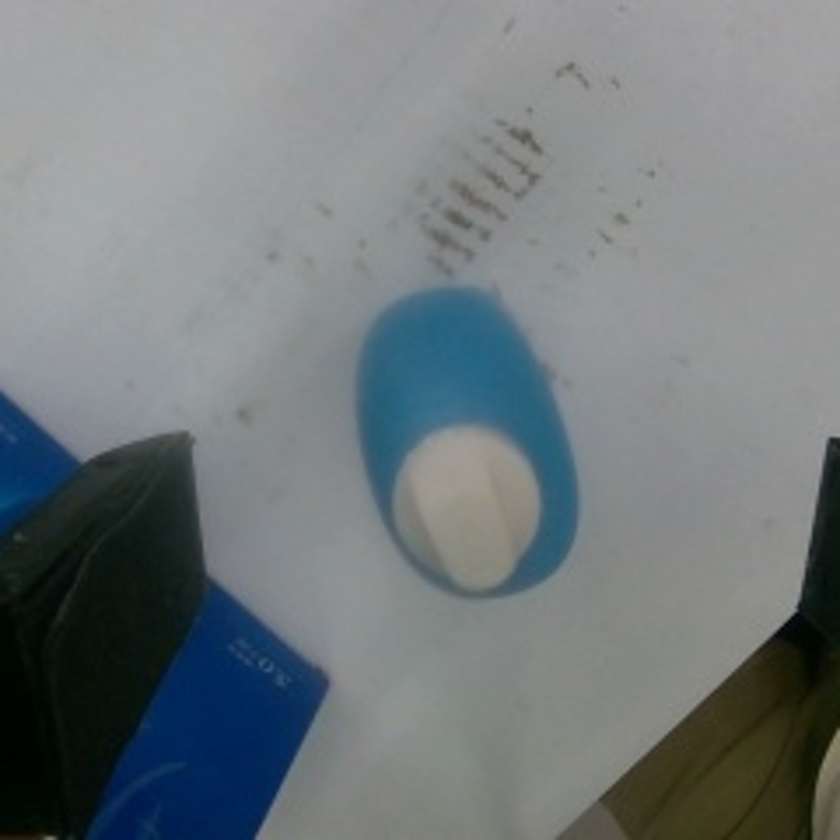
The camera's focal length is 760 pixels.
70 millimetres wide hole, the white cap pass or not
yes
